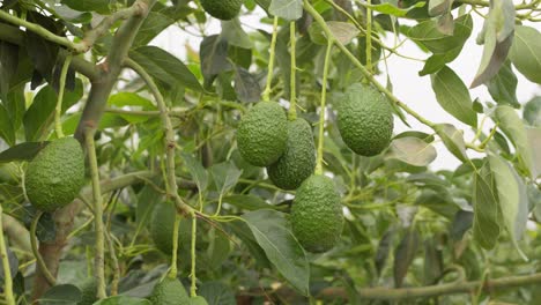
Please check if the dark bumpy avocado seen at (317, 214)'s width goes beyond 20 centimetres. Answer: nope
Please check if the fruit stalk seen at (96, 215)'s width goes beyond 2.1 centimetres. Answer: nope
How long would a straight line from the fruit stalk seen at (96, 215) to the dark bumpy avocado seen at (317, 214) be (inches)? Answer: 11.3 inches
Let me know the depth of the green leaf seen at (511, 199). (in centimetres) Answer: 138.6 centimetres
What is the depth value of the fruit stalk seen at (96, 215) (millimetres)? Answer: 1545 millimetres
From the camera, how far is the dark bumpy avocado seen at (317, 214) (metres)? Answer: 1.507 metres
